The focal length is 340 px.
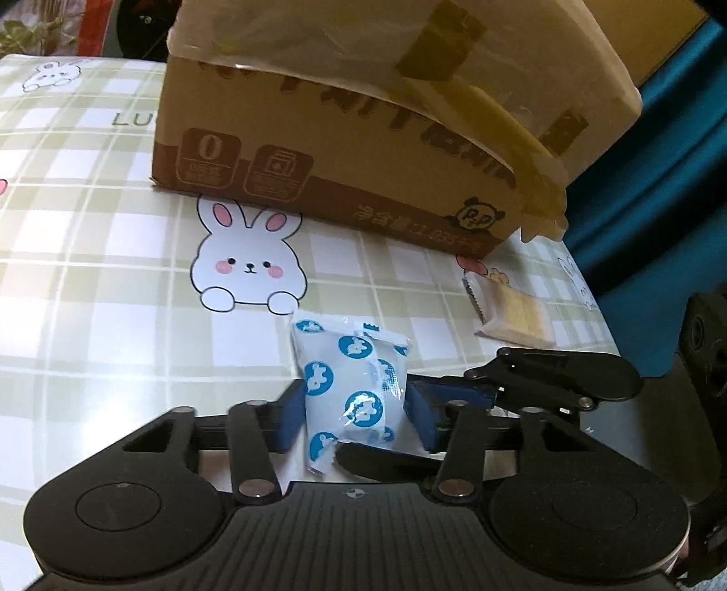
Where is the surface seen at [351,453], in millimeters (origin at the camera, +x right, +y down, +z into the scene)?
(-3, 60, 127)

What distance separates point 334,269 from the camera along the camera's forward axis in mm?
215

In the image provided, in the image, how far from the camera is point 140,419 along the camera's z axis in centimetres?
12.3

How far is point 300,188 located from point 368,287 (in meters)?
0.078

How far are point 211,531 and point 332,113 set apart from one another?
0.585 ft

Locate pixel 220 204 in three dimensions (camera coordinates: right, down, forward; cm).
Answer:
(-8.9, -6.4, 19.6)

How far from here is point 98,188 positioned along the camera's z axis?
0.156 metres

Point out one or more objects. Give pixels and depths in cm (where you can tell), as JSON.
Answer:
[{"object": "teal curtain", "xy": [658, 159]}, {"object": "tablecloth", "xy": [91, 282], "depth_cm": 13.5}, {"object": "clear-wrapped cracker packet", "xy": [513, 314]}, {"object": "taped brown cardboard box", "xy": [364, 118], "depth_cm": 16.1}]

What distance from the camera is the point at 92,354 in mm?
122

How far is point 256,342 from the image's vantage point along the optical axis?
168 millimetres

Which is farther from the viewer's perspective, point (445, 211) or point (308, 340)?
point (445, 211)

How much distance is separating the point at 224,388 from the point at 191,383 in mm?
17

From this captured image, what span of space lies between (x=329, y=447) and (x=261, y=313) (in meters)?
0.081

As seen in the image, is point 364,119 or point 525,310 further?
point 525,310

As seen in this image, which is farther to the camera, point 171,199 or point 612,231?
point 612,231

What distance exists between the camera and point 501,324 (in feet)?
0.816

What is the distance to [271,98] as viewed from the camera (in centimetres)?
14.2

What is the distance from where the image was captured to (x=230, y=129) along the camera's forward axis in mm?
154
